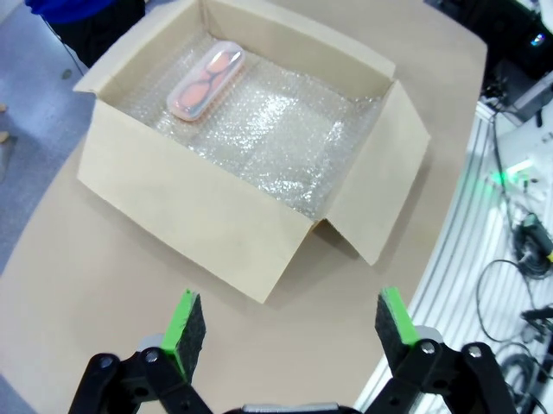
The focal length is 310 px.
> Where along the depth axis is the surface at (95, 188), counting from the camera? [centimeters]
40.7cm
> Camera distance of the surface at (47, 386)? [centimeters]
34.6cm
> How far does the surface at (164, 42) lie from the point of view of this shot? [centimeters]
43.9cm
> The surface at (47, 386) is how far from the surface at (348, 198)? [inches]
21.3in
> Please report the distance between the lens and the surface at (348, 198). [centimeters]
35.5cm
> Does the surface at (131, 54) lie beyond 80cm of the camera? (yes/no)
no
